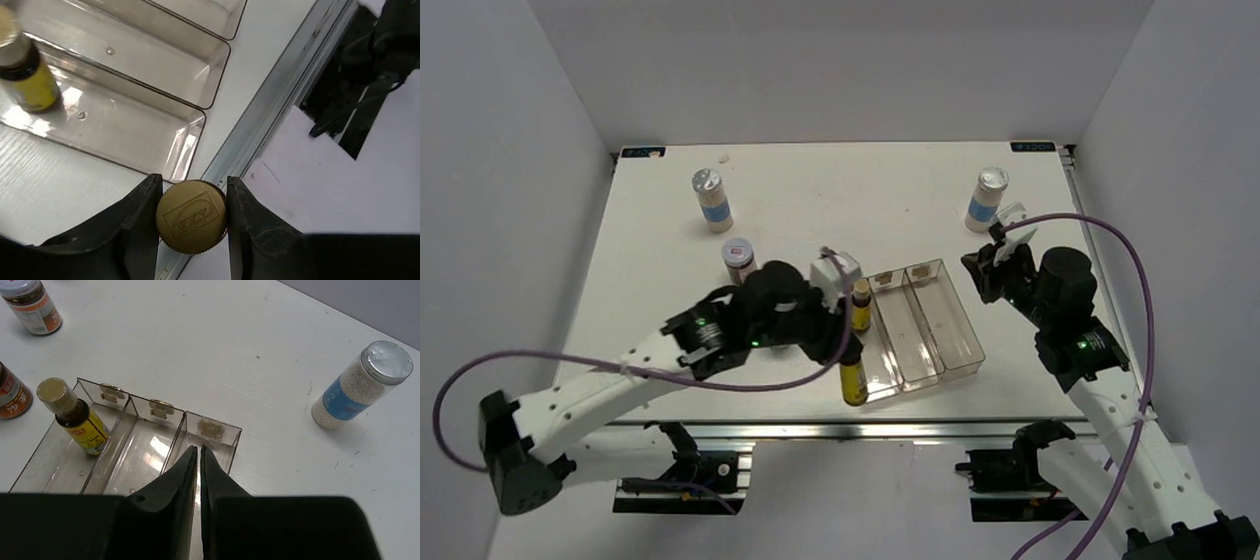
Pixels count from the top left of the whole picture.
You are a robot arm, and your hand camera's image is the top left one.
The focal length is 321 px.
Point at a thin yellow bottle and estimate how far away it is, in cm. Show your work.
Position in the image: (191, 216)
Endpoints: (191, 180), (191, 254)
Size in pixels = 254 - 180 = 74 px
Real size ≈ 2.7 cm
Distance from the camera = focal length * real size / size in pixels = 321 * 2.7 / 74 = 11.7 cm
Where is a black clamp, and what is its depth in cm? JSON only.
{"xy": [392, 54], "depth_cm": 34.5}
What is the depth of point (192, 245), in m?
0.117
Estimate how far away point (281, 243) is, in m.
0.072
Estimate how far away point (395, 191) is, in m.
0.467
